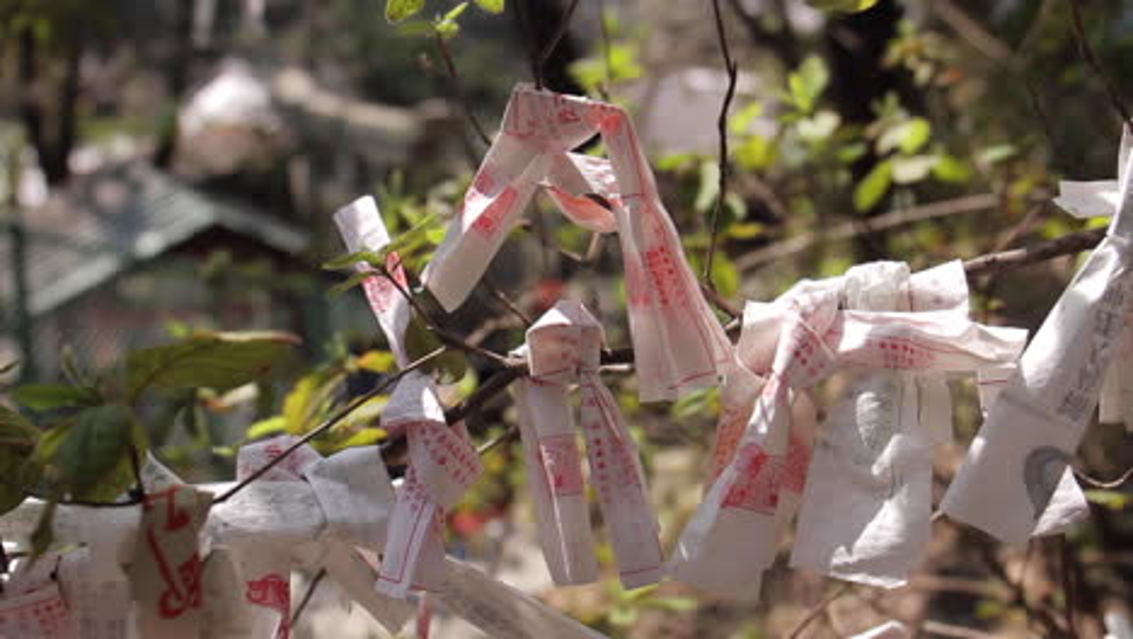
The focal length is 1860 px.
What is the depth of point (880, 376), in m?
0.630
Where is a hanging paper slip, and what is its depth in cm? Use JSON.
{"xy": [880, 444], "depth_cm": 62.0}
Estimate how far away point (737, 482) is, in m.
0.617
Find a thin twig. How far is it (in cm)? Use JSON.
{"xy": [325, 427], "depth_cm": 63.7}
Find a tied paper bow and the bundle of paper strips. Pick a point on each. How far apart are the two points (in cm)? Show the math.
Tied paper bow: pixel (422, 427), depth: about 64.8 cm
Bundle of paper strips: pixel (560, 456), depth: about 64.5 cm
Offset in the image plane: about 4.9 cm
Depth offset = 64.8 - 64.5 = 0.3 cm
Total distance = sqrt(offset in the image plane^2 + depth offset^2) = sqrt(4.9^2 + 0.3^2) = 4.9 cm
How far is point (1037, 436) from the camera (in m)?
0.597
